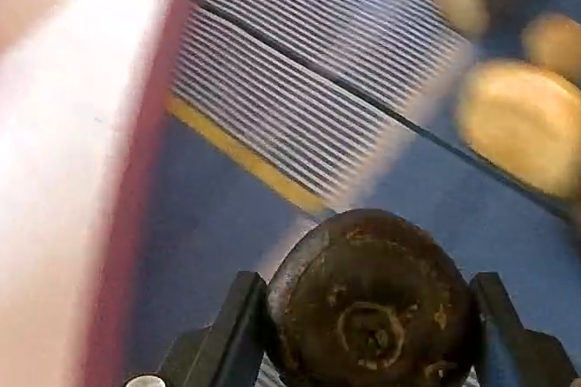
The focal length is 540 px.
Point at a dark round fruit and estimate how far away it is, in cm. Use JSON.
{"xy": [369, 314], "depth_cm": 9.9}
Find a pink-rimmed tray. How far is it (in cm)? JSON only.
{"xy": [148, 89], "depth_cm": 20.0}
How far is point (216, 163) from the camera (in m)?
0.204
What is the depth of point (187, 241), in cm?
18.9
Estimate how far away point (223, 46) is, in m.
0.234
